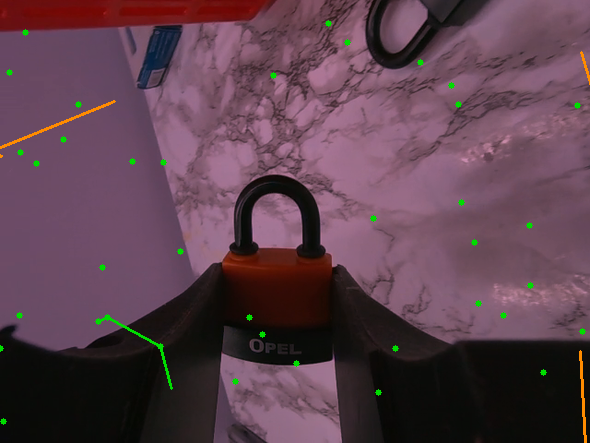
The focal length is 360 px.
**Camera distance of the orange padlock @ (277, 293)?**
0.13 m

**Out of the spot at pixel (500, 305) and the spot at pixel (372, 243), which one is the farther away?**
the spot at pixel (372, 243)

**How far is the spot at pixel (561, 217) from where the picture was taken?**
0.15 m

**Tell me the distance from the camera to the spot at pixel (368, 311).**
0.09 m

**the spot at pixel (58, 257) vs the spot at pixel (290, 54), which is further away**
the spot at pixel (58, 257)

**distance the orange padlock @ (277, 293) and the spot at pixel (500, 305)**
0.12 m

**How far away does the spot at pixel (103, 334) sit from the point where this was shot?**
0.51 m

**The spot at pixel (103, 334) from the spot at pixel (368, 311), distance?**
0.53 m

